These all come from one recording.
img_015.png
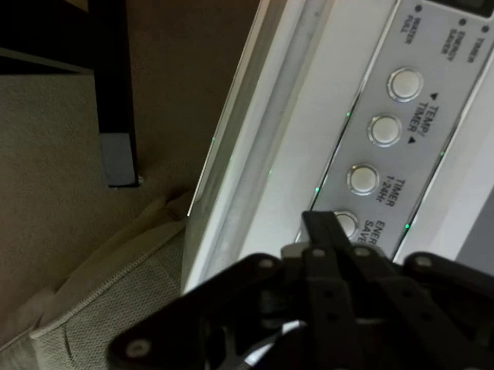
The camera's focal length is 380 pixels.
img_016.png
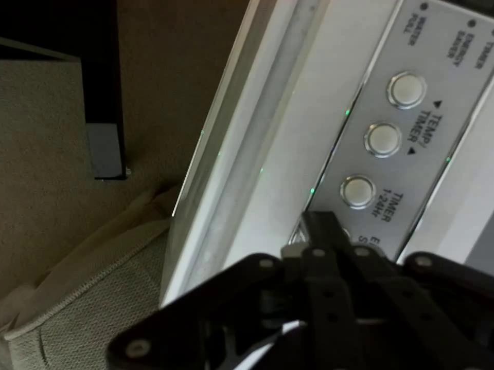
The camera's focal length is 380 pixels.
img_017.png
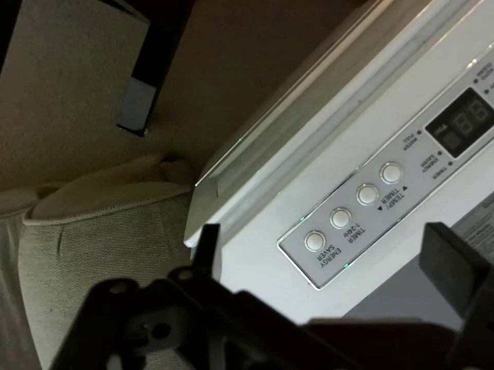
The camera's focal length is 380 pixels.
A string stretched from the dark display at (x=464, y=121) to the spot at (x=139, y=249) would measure 35.4 centimetres.
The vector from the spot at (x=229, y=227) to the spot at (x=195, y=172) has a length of 83.4 centimetres.
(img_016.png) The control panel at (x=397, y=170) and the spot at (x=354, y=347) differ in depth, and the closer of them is the spot at (x=354, y=347).
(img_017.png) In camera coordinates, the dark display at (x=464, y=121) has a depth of 25.7 centimetres.
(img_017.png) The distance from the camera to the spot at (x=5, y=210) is 77.2 centimetres.
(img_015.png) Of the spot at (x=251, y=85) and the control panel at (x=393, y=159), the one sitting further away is the spot at (x=251, y=85).
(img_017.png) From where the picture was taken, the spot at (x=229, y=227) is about 31.3 centimetres away.
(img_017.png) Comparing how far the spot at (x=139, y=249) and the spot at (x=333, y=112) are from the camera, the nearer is the spot at (x=333, y=112).
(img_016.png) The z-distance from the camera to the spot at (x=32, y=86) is 99.7 centimetres.
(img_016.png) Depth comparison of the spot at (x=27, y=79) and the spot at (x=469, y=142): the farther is the spot at (x=27, y=79).
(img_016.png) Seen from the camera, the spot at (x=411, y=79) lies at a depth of 15.8 centimetres.
